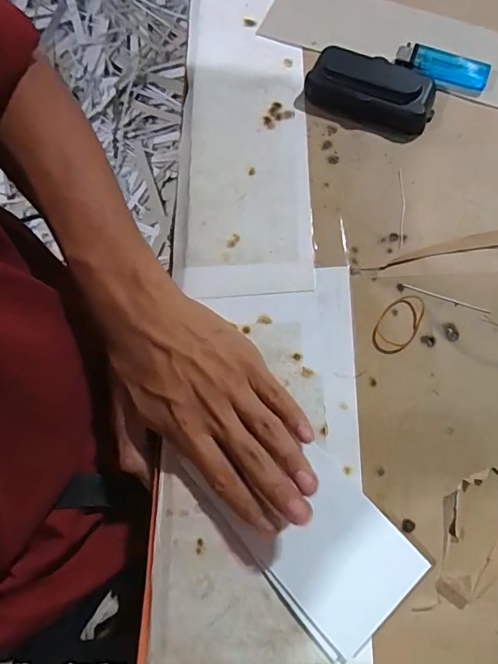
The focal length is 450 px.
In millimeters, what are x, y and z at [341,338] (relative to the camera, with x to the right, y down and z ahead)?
(71, 5, 330)

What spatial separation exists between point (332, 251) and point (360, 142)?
10.3 centimetres

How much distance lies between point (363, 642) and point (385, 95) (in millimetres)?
395

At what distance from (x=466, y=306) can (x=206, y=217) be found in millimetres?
218

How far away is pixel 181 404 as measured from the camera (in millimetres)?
309

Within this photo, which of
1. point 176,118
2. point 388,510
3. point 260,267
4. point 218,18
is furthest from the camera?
point 176,118

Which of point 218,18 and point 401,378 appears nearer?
point 401,378

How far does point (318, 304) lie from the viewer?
0.34 meters

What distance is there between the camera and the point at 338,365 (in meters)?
0.32

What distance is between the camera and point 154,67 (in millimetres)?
1253

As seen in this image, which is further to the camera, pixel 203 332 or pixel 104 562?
pixel 104 562

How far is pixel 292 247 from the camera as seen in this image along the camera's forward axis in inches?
13.88

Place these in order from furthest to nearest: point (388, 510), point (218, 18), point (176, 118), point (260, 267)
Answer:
point (176, 118), point (218, 18), point (260, 267), point (388, 510)

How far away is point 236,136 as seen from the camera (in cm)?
39.3

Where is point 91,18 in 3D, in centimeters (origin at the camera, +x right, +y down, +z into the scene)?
(-40.5, -84.1, 129.0)

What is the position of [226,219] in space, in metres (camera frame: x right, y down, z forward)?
(-0.014, -0.091, 0.372)

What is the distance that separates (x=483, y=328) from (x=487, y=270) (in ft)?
0.15

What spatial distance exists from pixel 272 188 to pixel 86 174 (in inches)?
5.35

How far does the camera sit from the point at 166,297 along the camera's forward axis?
0.33 m

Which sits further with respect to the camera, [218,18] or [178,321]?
[218,18]

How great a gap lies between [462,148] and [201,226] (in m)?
0.23

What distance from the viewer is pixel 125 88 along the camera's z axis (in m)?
1.27

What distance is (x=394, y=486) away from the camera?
0.29m
